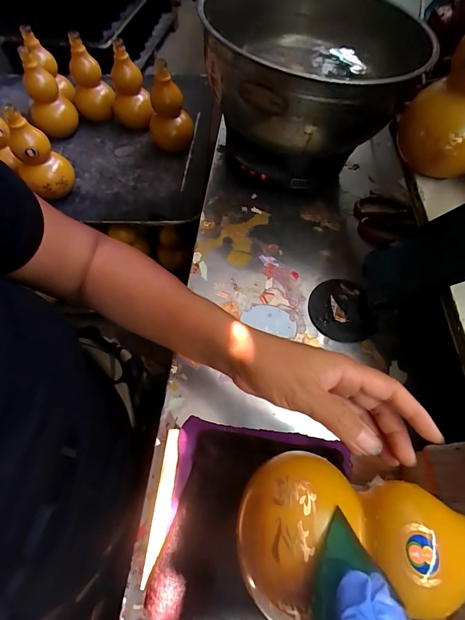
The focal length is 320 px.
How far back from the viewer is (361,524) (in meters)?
0.197

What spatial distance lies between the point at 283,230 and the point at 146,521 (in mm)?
402

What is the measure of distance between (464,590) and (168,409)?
0.888ft

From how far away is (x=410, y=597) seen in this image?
0.576ft

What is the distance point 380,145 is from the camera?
60.8cm

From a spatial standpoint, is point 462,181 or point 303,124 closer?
point 462,181

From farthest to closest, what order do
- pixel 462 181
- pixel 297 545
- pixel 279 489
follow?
pixel 462 181, pixel 279 489, pixel 297 545

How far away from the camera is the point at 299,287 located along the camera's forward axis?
1.423 feet

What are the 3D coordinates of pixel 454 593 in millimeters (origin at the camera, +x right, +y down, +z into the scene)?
(125, 160, 179)

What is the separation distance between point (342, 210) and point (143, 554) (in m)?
0.522

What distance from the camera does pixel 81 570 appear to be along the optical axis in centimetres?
33.3

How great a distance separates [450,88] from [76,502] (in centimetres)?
55.5

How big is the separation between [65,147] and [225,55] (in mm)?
560

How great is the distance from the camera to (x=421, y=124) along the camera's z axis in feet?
1.060

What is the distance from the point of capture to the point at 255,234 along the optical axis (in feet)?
1.570

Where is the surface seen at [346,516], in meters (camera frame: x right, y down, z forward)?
(0.071, 0.128, 0.196)

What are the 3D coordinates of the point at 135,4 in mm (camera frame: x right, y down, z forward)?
(-438, -1379, 1431)

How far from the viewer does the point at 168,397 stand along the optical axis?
35.9cm

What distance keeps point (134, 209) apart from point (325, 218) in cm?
38.1

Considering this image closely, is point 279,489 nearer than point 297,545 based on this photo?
No

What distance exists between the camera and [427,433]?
22.8 centimetres

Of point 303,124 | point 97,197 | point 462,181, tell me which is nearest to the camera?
point 462,181

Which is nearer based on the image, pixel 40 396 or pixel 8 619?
pixel 40 396
